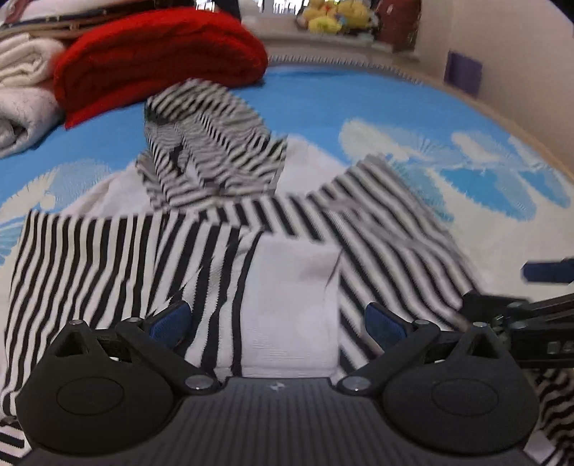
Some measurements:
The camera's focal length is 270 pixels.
[request] Between the point at column 193, row 33 and the point at column 415, row 176, which is at greater depth?
[reply] The point at column 193, row 33.
[request] Depth reading at the point at column 299, row 69, in mm? Roughly is fine. Don't use digits.
[reply] Eight hundred ten millimetres.
[request] depth of the point at column 335, row 59
(Unit: mm) Roughly is fine. Don't use digits.
[reply] One thousand forty-seven millimetres.
[request] Tell me if the point at column 240, row 70 is farther away than the point at column 443, row 40. Return a boolean.
[reply] False
